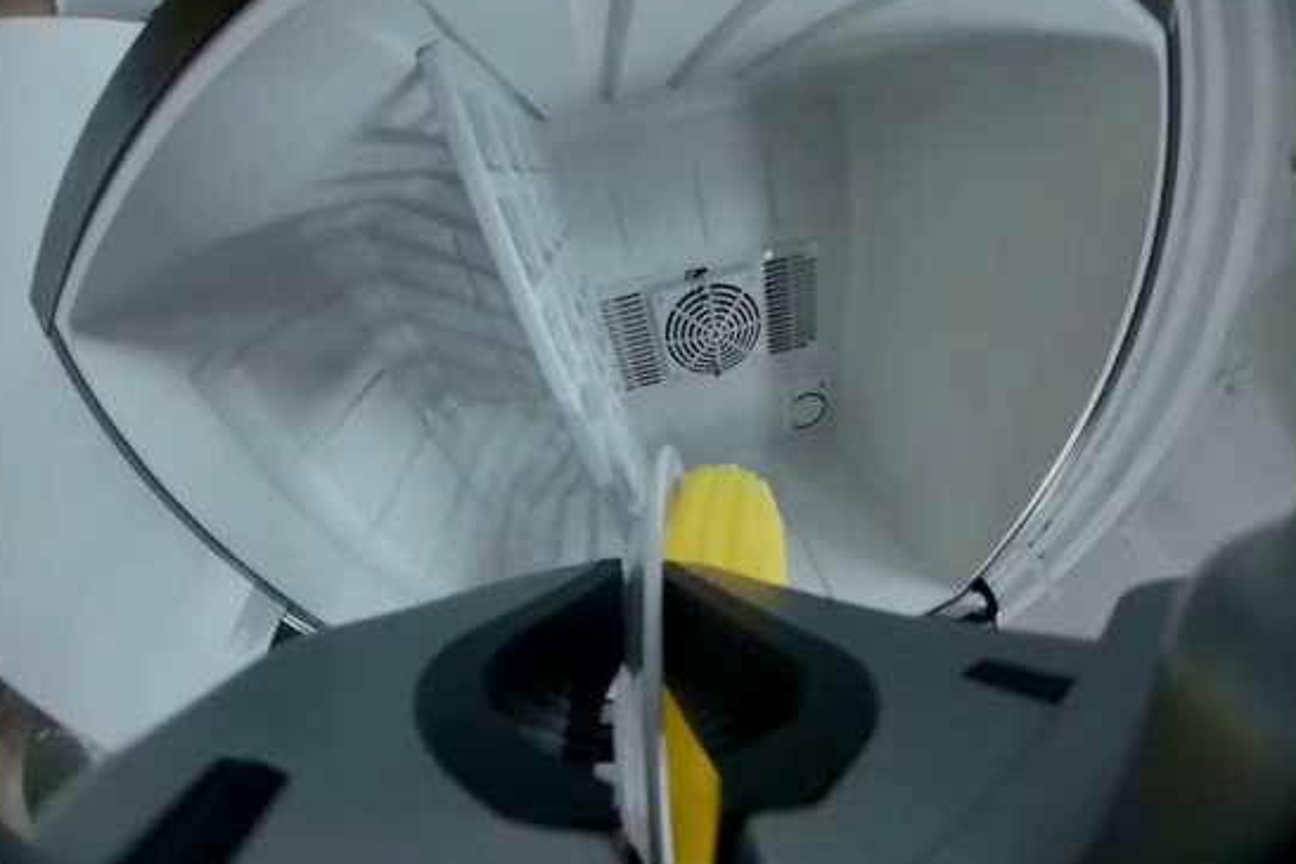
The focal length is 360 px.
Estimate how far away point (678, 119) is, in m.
0.20
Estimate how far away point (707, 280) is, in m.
0.27
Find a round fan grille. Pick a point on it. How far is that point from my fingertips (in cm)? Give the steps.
Where the fingertips would meet: pixel (668, 553), depth ≈ 11.0 cm
Round fan grille: pixel (711, 327), depth ≈ 28.2 cm
Forward = object depth - fingertip depth = 28.2 - 11.0 = 17.2 cm
Right of the fingertips ≈ 4.6 cm
Down from the fingertips ≈ -10.3 cm
Distance = √(forward² + right² + down²) = √(17.2² + 4.6² + (-10.3)²) = 20.6 cm
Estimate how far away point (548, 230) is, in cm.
14.6
